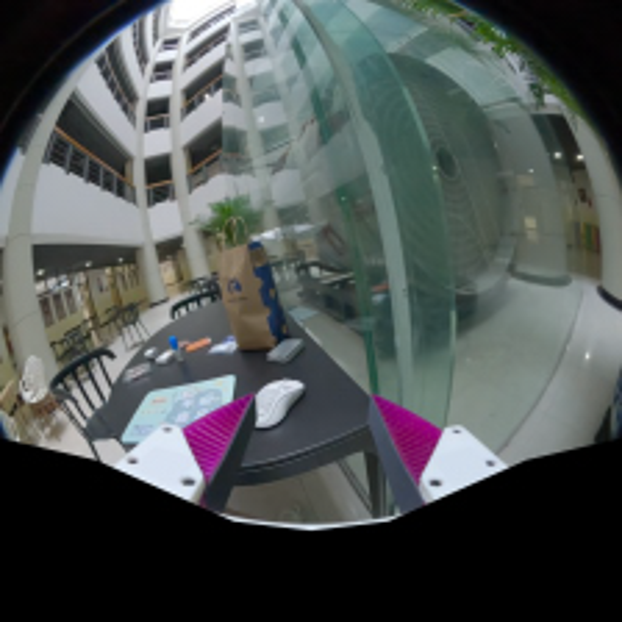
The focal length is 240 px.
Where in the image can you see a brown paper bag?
(254,306)

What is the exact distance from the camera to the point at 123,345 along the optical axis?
4107mm

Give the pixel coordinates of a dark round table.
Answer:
[306,445]

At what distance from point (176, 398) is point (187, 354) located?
297 mm

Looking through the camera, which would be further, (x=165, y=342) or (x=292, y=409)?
(x=165, y=342)

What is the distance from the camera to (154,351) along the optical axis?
778mm

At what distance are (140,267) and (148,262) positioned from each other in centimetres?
37.8

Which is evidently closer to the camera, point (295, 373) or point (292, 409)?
point (292, 409)

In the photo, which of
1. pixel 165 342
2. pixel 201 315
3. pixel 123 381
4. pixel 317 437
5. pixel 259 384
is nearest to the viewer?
pixel 317 437

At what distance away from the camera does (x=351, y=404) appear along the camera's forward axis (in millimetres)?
379

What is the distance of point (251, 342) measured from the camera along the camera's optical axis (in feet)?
2.219

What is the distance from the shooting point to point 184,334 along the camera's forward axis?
3.226ft

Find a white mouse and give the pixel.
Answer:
(276, 404)

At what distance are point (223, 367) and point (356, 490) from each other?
1070 mm

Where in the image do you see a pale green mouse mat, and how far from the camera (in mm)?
(184, 409), 433 mm

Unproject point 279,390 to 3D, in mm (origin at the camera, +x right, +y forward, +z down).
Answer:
(-58, 415, 142)

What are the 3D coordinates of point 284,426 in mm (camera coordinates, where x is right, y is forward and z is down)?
(-43, 358, 186)

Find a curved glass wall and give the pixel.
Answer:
(445, 195)

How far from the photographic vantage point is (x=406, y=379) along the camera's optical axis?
13.18 inches

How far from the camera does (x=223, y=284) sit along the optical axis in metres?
0.643

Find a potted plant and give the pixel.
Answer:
(234, 217)

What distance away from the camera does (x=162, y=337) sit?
3.376 feet

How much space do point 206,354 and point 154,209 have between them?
8.208m
